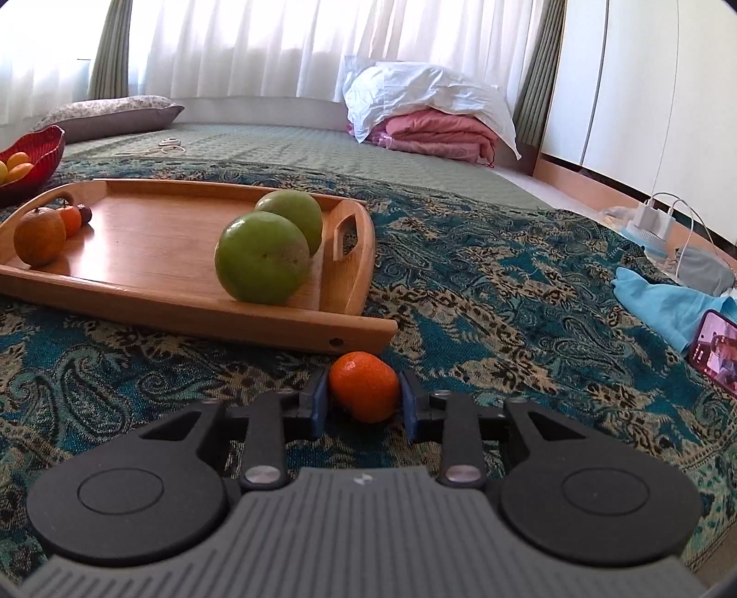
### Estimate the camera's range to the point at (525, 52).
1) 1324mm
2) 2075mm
1

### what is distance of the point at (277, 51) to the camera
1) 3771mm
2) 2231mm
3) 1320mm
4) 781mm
3

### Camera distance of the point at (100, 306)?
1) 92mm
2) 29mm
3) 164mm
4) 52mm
3

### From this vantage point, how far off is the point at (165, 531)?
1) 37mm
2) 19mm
1

